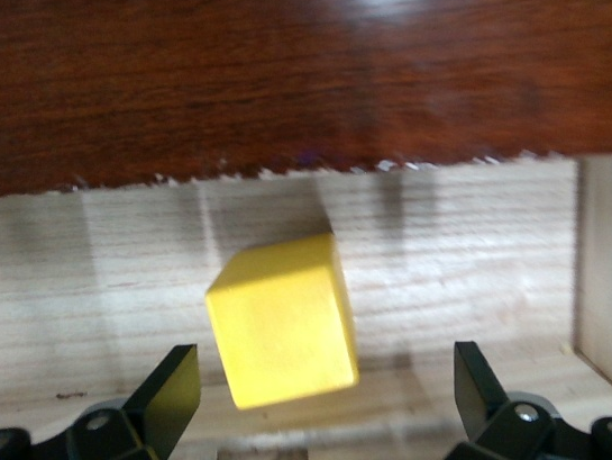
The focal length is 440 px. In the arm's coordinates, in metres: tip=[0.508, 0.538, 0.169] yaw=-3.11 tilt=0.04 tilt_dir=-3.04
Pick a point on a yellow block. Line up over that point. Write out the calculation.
Yellow block: pixel (284, 319)
Spot straight below the gripper: (326, 350)
Error right in the image ≈ -0.016 m
Error up in the image ≈ 0.013 m
Image right, in the arm's axes = (cos(yaw), sin(yaw)) = (cos(-3.11), sin(-3.11)) = (-1.000, -0.032)
Image up, in the arm's axes = (-sin(yaw), cos(yaw)) = (0.032, -1.000)
Move = error right × image right + error up × image up = -0.016 × (-1.000, -0.032) + 0.013 × (0.032, -1.000) = (0.016, -0.012) m
Goal = tip + move = (0.508, 0.538) + (0.016, -0.012) = (0.524, 0.526) m
Distance to move = √(0.016² + (-0.012)²) = 0.02000 m
Already lined up (within 0.02 m)? 0.02000 ≥ 0.02, so no
